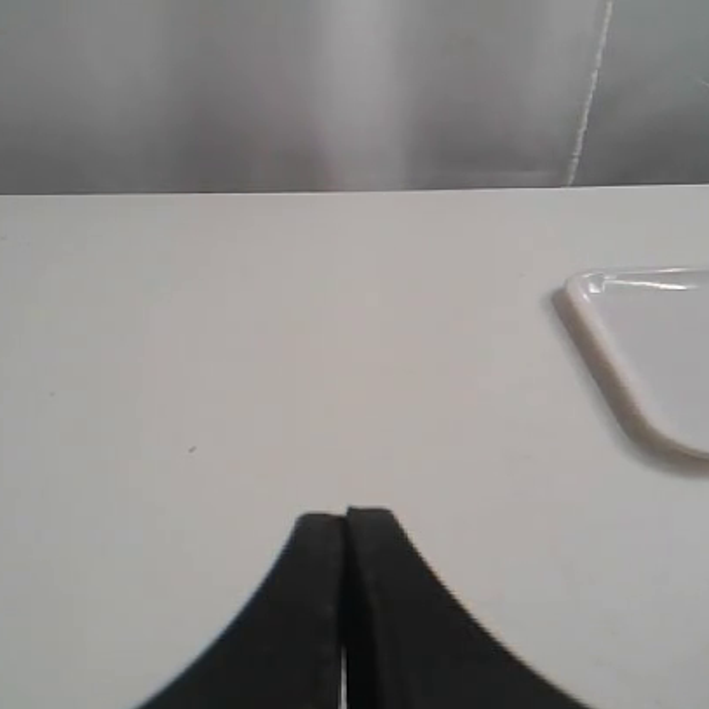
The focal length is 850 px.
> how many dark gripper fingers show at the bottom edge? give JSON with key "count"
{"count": 2}
> Which way must you shift to be aligned with the tray located at (634, 392): left or right? Tell me briefly.
For the tray located at (634, 392), it's right.
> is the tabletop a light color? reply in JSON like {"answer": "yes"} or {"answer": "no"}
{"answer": "yes"}
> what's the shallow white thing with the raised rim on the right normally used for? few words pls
holding or carrying items
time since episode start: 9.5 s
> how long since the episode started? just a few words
9.5 s
